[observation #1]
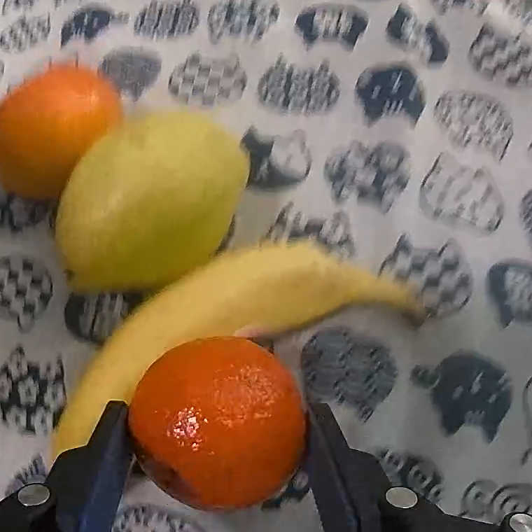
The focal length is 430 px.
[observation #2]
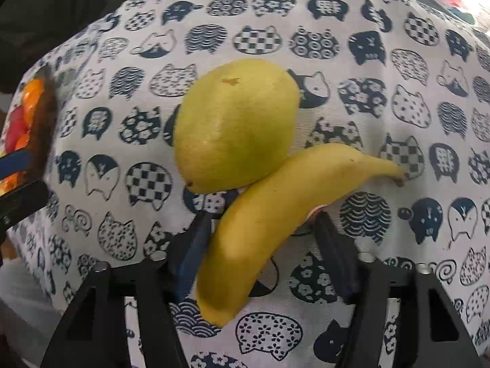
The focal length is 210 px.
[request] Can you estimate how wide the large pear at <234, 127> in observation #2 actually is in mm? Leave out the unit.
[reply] 62
